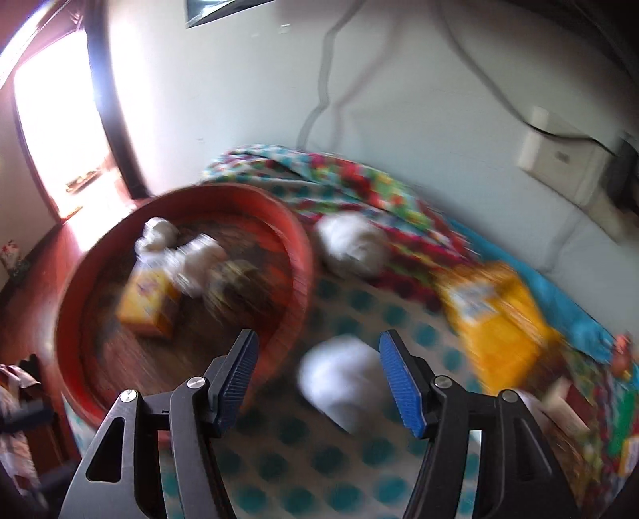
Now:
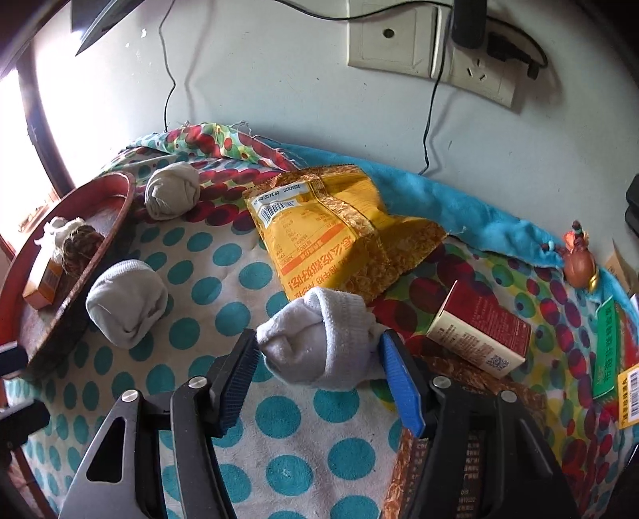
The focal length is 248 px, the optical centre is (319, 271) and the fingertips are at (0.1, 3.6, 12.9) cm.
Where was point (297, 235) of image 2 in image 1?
[498, 340]
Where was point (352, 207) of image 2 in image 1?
[527, 320]
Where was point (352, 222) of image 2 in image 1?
[534, 339]
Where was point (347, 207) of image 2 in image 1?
[524, 319]
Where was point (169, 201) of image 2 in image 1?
[371, 267]
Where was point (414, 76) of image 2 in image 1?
[569, 201]
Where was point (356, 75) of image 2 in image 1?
[528, 181]
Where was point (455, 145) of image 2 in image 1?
[571, 257]
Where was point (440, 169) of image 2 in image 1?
[552, 270]
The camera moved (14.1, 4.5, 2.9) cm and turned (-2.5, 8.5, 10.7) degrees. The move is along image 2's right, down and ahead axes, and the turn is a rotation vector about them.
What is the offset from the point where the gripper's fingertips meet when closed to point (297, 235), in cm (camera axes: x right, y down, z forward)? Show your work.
Same point in image 1: (498, 340)
Lens distortion: too large to triangulate
Depth ~ 15.1 cm
Right of the camera = (x - centre x) * depth / focal length = (297 - 319) * 15.1 / 248 = -1.3 cm
Down from the camera = (y - centre y) * depth / focal length = (235 - 271) * 15.1 / 248 = -2.2 cm
From the fingertips = (right, down, depth) - fingertips = (-1.3, -2.2, 15.1) - (0.1, 3.6, 12.9) = (-1.4, -5.8, 2.2) cm
Between the fingers? no
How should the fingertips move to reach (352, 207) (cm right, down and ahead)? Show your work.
Same point in image 1: (527, 320)
Lens distortion: too large to triangulate
Depth ~ 14.8 cm
Right of the camera = (x - centre x) * depth / focal length = (352 - 319) * 14.8 / 248 = 2.0 cm
Down from the camera = (y - centre y) * depth / focal length = (207 - 271) * 14.8 / 248 = -3.8 cm
From the fingertips = (right, down, depth) - fingertips = (2.0, -3.8, 14.8) - (0.1, 3.6, 12.9) = (1.9, -7.4, 1.9) cm
Between the fingers? no
